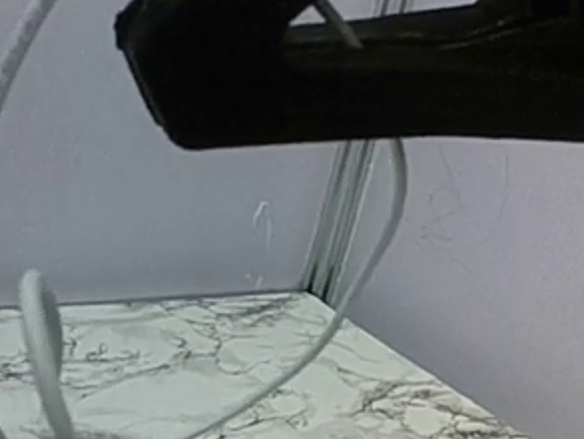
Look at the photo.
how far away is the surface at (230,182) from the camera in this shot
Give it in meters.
About 0.714 meters
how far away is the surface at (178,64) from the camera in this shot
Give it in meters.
About 0.069 meters
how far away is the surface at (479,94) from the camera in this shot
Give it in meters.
About 0.078 meters
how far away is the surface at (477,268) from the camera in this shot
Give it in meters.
About 0.683 meters
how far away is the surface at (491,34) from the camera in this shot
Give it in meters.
About 0.083 meters
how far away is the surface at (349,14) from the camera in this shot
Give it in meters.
About 0.738 meters
